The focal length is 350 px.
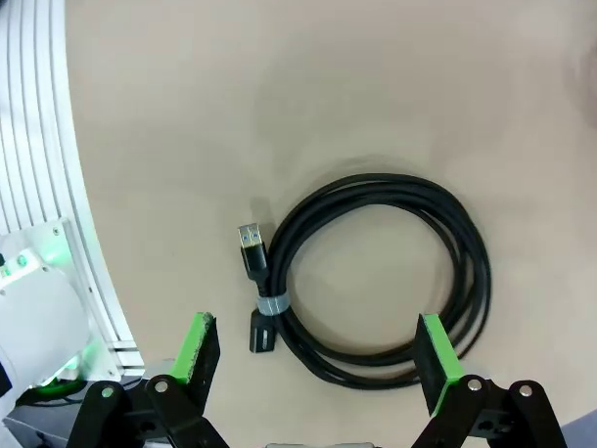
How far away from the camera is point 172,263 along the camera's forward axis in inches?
9.32

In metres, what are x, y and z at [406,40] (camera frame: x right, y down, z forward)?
(0.067, -0.115, 0.195)

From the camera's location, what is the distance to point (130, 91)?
211 mm

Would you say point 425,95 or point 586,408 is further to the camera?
point 586,408

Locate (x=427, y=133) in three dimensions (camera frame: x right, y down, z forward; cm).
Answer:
(8.0, -5.7, 20.8)

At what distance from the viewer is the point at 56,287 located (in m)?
0.370

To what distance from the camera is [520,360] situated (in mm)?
243

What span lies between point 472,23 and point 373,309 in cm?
20.7

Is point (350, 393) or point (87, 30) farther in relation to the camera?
point (350, 393)

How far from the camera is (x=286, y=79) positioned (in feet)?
0.675

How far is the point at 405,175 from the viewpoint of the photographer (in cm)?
21.5

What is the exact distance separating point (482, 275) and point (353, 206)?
0.100m

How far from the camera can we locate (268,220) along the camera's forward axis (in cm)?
22.6

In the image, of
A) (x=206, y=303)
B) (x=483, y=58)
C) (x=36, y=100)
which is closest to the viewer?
(x=483, y=58)

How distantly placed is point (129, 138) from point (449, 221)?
215mm

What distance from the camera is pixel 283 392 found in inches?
10.16

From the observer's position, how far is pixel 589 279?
0.733 ft

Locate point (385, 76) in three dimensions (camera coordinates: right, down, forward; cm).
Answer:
(5.3, -9.1, 20.2)

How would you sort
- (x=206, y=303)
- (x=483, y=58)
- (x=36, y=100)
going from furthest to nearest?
(x=36, y=100), (x=206, y=303), (x=483, y=58)

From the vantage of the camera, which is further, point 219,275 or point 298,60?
point 219,275

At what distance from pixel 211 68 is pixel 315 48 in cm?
6.6

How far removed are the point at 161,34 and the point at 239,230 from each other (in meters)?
0.143

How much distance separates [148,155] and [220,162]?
0.169ft
